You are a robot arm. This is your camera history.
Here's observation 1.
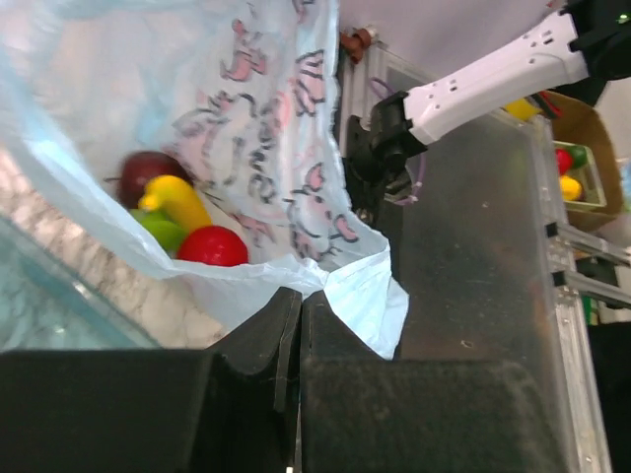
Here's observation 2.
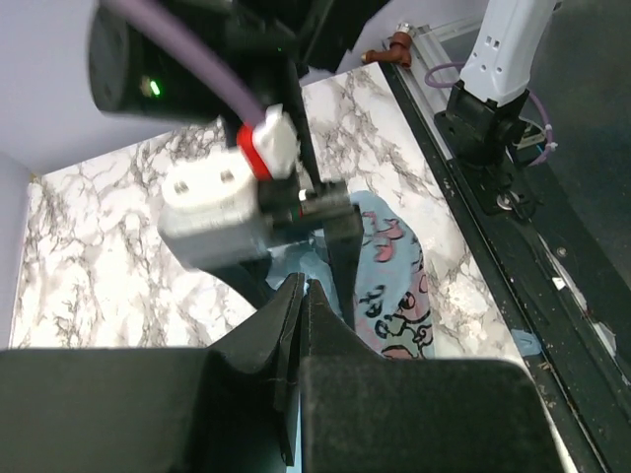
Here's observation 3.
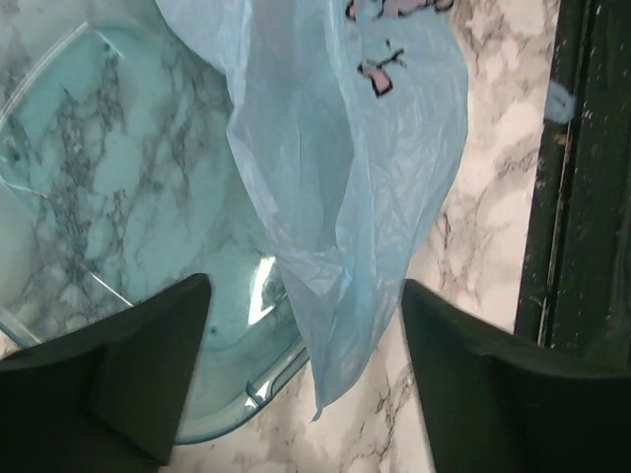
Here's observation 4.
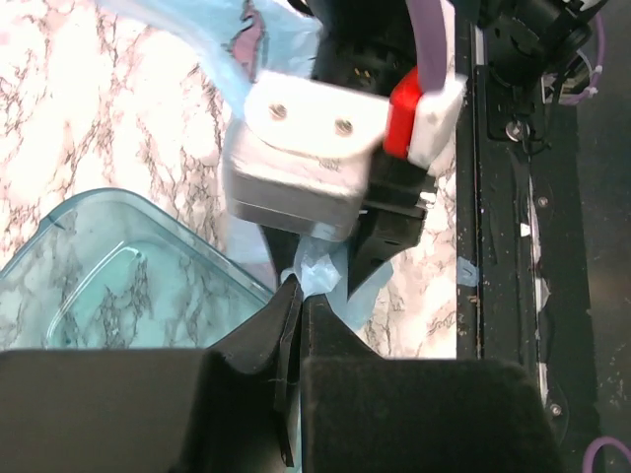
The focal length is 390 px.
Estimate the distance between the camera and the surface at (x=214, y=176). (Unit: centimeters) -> 49.3 cm
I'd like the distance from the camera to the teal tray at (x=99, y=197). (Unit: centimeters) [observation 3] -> 33.9 cm
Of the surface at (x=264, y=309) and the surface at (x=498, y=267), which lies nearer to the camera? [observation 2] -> The surface at (x=264, y=309)
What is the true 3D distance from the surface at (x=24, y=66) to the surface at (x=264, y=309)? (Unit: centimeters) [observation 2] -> 72.2 cm
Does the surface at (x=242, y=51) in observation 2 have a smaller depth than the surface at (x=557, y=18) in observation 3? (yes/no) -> Yes
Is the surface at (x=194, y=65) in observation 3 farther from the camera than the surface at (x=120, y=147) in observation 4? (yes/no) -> No
